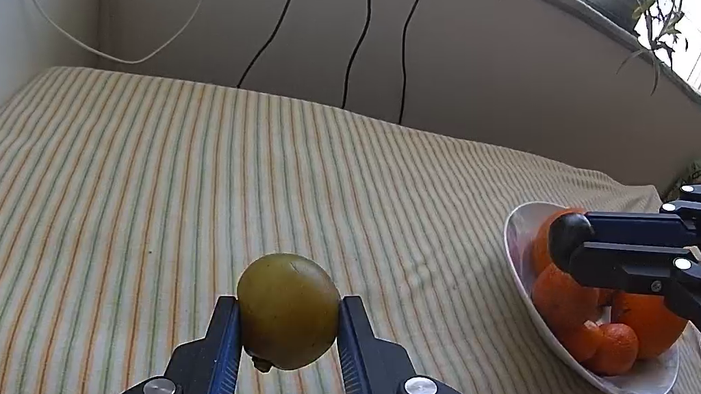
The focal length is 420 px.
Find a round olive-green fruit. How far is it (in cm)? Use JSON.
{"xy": [288, 320], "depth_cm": 10.8}
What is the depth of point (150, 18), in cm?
44.5
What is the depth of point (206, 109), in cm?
31.9
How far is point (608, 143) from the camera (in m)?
0.605
